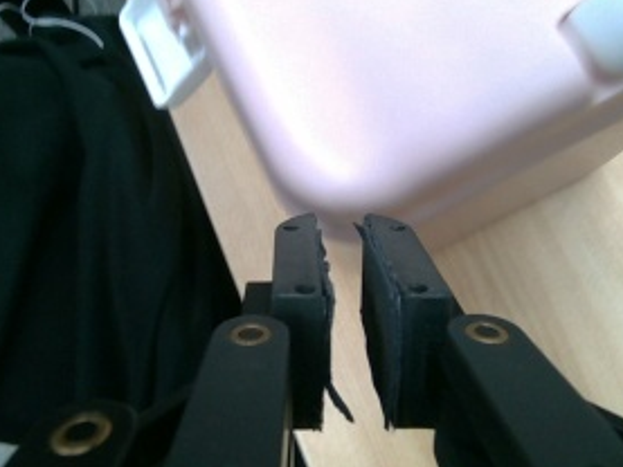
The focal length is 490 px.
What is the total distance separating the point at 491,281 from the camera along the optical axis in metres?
0.243

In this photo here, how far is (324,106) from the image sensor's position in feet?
0.409

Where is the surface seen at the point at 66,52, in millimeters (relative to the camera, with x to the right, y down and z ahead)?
(-155, -114, 301)

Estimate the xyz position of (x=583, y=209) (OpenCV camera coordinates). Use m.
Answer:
(0.134, -0.012, 0.242)

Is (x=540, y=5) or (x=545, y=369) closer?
(x=545, y=369)

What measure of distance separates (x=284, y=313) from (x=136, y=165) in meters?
0.214

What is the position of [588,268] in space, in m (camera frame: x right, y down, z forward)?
(0.133, 0.017, 0.237)

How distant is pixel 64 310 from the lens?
9.58 inches

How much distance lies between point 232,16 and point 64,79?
197mm

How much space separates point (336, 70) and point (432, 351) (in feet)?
0.261

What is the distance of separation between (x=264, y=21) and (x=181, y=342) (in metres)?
0.174

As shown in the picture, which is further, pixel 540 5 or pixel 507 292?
pixel 507 292

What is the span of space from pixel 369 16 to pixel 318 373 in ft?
0.310

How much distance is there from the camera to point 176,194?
0.878ft

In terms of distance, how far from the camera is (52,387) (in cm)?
23.2

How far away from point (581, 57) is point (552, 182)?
0.098 metres

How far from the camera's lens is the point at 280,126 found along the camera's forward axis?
12.7cm

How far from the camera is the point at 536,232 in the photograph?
244 millimetres

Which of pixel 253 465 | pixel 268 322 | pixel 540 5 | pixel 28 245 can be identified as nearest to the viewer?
pixel 253 465

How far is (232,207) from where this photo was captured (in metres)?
0.272

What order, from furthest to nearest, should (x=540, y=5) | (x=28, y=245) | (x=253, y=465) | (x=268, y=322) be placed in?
(x=28, y=245) > (x=540, y=5) > (x=268, y=322) > (x=253, y=465)

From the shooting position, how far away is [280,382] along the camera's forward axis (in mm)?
61

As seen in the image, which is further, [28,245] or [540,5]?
[28,245]
